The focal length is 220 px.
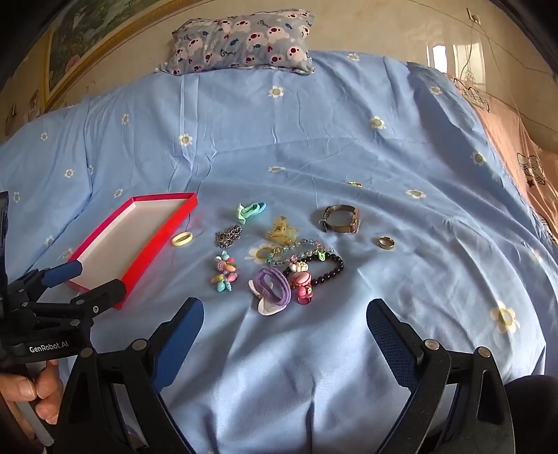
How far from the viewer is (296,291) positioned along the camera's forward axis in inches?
8.01

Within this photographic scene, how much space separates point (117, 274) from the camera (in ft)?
0.887

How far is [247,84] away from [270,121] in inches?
6.39

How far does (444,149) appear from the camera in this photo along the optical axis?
1.461 ft

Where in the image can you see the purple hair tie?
(274,285)

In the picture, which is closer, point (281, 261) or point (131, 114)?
point (281, 261)

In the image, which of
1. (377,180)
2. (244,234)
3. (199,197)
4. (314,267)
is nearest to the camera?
(314,267)

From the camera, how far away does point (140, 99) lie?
528 mm

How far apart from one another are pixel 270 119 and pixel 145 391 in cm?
67.1

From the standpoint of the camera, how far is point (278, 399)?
0.419ft

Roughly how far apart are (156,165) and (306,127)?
49.4 cm

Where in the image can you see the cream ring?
(182, 238)

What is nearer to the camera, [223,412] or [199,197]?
[223,412]

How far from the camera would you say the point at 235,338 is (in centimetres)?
16.9

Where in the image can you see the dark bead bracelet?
[331,267]

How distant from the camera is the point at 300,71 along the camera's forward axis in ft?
1.736

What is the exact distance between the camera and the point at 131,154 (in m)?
0.597

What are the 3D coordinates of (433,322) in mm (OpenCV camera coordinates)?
(142, 77, 156)

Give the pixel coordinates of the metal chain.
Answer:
[228,235]

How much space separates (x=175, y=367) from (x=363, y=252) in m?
0.236

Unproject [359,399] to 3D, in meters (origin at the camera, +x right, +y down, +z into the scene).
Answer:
(0.058, 0.120, 0.123)
